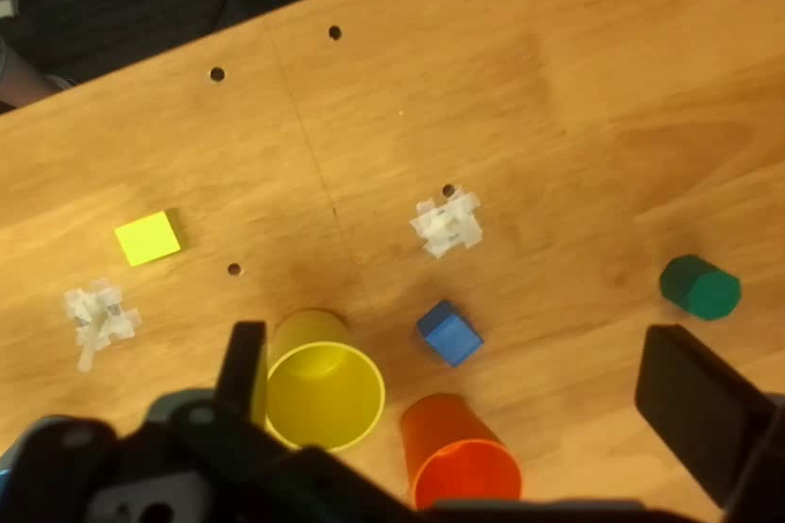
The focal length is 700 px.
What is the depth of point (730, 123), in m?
0.49
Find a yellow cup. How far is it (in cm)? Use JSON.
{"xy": [323, 377], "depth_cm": 51.2}
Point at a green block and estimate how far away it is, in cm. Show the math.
Pixel: (699, 286)
Edge pixels: (687, 311), (712, 264)
Size in the image = sqrt((712 - 687)^2 + (311 - 264)^2) = 53 px
Actual size ≈ 3.7 cm
Distance = focal length * actual size / size in the image = 700 * 3.7 / 53 = 48.9 cm
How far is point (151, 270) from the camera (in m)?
0.48
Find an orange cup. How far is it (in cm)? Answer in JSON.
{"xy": [463, 467], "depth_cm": 53.3}
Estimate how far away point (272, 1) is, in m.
1.11
